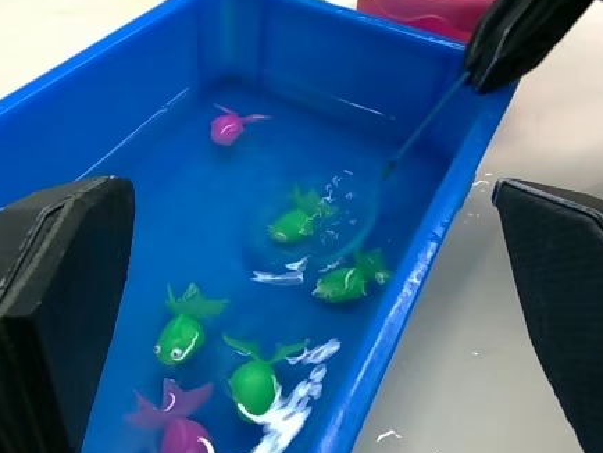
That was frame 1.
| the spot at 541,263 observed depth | 0.085 meters |
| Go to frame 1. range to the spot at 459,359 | 0.240 meters |
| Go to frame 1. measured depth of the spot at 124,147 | 0.291 meters |
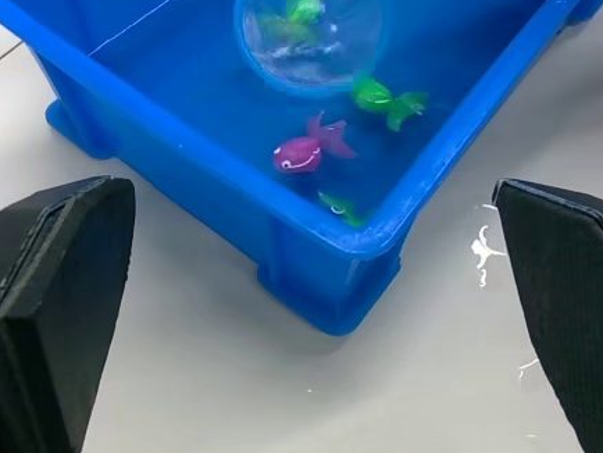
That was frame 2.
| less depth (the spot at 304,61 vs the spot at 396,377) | the spot at 396,377 |
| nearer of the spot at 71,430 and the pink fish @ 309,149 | the spot at 71,430 |
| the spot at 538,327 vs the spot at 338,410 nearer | the spot at 538,327 |
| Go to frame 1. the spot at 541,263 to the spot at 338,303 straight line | 0.157 meters |
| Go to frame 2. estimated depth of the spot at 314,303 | 0.221 meters |
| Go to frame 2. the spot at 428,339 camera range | 0.220 meters |
